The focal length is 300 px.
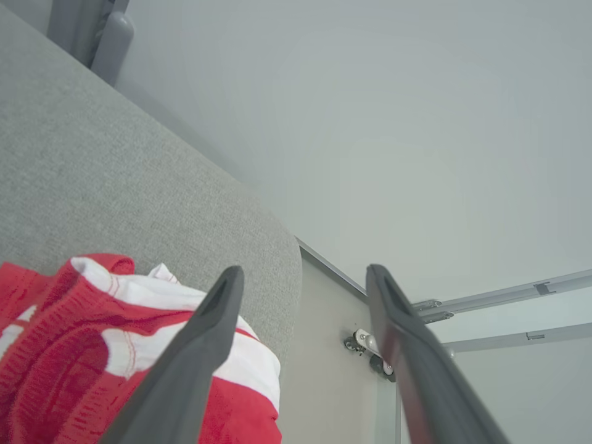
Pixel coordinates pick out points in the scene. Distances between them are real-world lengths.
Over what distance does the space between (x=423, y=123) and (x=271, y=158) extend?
11.58 inches

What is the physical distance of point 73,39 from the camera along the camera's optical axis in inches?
19.92

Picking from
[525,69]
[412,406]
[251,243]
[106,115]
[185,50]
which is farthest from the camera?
[185,50]

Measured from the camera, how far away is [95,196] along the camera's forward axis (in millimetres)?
224

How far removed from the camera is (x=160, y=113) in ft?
1.96

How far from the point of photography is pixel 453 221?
654 mm

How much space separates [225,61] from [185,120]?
0.517ft

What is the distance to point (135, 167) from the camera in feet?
0.85

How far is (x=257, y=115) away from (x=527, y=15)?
16.60 inches

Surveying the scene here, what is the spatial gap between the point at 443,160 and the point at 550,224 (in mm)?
280

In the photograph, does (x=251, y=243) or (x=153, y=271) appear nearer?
(x=153, y=271)

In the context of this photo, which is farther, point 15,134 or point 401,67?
point 401,67

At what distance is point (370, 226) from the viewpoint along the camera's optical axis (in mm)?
714

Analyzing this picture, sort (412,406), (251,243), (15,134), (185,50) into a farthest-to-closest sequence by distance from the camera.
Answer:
(185,50) > (251,243) > (15,134) > (412,406)

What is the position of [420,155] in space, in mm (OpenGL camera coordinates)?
(228, 121, -552)

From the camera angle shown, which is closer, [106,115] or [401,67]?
[106,115]

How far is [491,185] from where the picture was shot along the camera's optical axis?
1.861 feet

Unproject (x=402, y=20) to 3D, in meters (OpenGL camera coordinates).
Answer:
(0.146, 0.276, -0.407)

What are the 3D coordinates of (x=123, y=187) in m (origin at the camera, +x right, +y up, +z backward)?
(-0.138, 0.027, -0.243)

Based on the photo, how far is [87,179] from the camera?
0.23 m

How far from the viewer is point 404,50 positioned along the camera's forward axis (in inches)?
17.08

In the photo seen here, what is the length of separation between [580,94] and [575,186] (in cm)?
18.5

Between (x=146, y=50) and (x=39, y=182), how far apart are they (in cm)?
41.5
